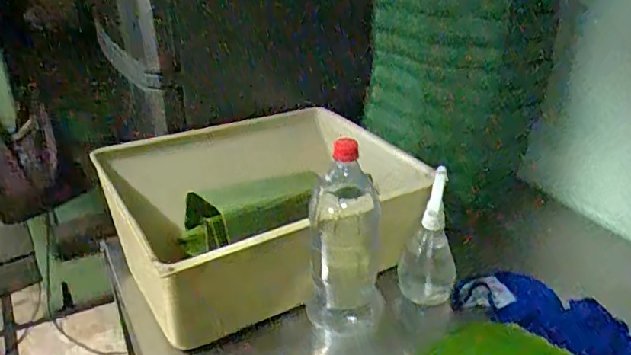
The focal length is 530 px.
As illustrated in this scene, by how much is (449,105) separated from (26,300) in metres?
1.80

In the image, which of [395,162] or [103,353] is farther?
[103,353]

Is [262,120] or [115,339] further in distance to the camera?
[115,339]

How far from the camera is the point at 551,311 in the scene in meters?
0.80

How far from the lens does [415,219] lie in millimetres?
808

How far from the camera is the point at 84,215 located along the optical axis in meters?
1.57

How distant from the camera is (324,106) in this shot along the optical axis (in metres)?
1.07

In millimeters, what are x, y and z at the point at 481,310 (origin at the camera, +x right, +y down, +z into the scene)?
(255, 204, 814)

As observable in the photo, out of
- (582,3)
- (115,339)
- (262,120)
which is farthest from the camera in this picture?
(115,339)

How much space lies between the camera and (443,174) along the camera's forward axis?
0.78m

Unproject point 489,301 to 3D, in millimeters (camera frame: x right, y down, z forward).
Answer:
(268, 191, 815)

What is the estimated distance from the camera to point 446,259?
806 millimetres

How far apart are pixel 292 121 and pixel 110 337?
1.17m

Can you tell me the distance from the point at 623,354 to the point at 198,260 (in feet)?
1.96

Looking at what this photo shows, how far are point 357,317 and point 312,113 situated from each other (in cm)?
45.2

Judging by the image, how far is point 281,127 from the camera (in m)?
1.02

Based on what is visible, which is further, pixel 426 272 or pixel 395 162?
pixel 395 162

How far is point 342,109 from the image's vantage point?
106.6 cm

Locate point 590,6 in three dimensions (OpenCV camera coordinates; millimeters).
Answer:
(458, -285, 883)

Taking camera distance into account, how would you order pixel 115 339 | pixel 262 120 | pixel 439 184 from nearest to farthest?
pixel 439 184 → pixel 262 120 → pixel 115 339

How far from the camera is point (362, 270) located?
0.81 metres

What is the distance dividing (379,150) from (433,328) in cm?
39.5

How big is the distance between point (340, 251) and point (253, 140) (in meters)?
0.32
